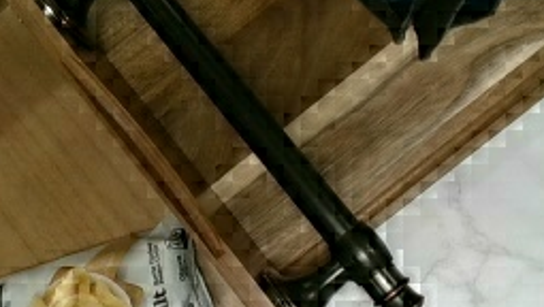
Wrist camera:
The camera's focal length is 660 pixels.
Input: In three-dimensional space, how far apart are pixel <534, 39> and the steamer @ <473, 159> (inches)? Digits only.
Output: No steamer in this image
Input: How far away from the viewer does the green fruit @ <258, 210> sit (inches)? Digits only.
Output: Not in view
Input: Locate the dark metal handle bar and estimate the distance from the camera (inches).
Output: <250, 122>, 14.7 in
